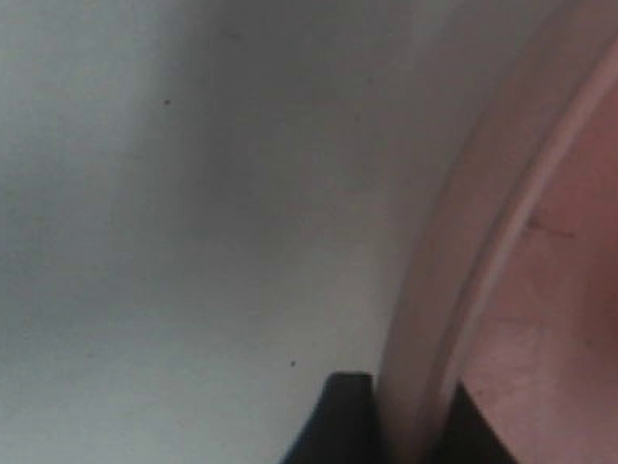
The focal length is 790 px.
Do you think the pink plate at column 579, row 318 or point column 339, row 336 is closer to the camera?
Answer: The pink plate at column 579, row 318
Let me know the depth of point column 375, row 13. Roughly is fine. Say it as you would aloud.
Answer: Fourteen centimetres
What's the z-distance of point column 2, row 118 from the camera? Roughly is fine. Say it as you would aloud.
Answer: Thirteen centimetres
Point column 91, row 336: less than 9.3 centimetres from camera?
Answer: No
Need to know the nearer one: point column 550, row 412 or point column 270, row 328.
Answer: Point column 550, row 412
